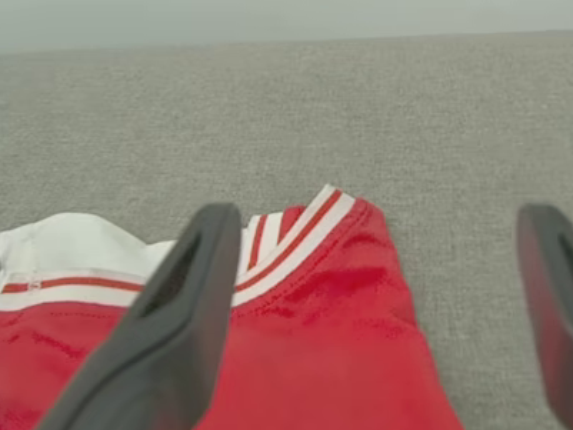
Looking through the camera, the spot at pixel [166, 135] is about 16 inches away.
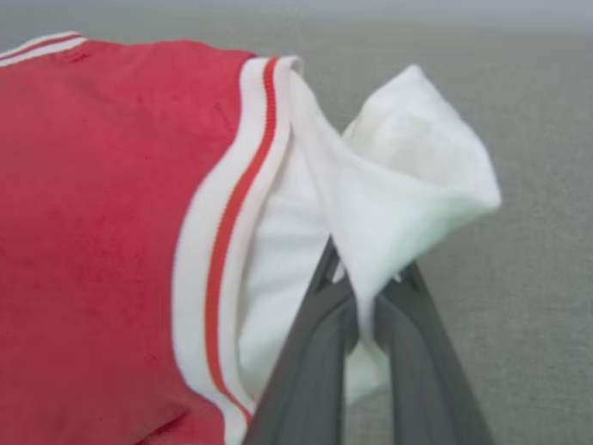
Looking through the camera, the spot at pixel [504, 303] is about 9 inches away.
